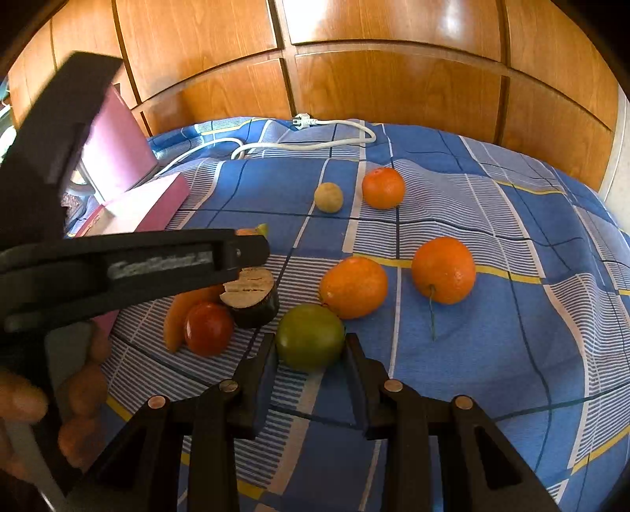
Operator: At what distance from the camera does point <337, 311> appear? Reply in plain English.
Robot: Point <337, 311> lies at roughly 5.0 inches from the camera.
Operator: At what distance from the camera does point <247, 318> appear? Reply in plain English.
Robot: Point <247, 318> lies at roughly 5.2 inches from the camera.
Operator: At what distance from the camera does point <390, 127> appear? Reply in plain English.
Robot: Point <390, 127> lies at roughly 12.8 inches from the camera.
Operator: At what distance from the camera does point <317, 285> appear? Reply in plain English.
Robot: Point <317, 285> lies at roughly 6.2 inches from the camera.
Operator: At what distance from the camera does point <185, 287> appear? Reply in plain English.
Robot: Point <185, 287> lies at roughly 2.4 inches from the camera.
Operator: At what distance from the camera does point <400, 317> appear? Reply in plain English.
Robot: Point <400, 317> lies at roughly 5.3 inches from the camera.
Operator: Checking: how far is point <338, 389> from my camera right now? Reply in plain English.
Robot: Measured from the camera, point <338, 389> is 4.4 inches away.
